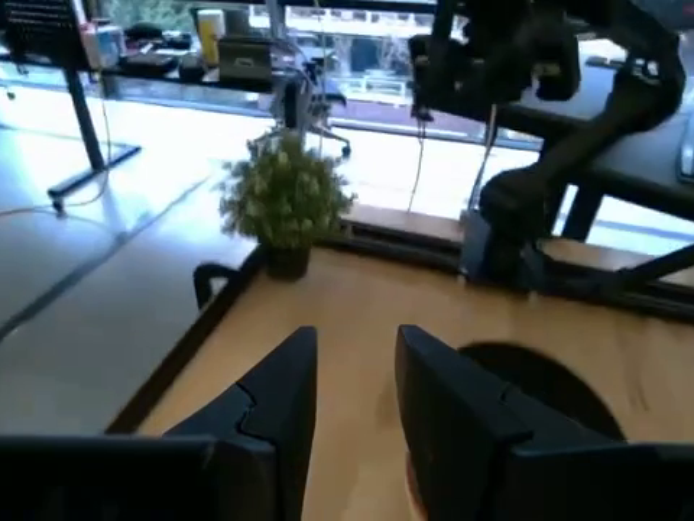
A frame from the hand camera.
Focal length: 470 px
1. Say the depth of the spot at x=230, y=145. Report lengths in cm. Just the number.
326
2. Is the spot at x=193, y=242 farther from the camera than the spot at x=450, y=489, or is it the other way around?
spot at x=193, y=242
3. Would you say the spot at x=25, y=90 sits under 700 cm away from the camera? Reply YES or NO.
YES
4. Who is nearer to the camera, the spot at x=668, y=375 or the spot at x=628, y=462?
spot at x=628, y=462
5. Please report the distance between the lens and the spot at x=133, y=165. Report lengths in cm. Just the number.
295
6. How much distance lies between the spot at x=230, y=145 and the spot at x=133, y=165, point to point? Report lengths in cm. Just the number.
67
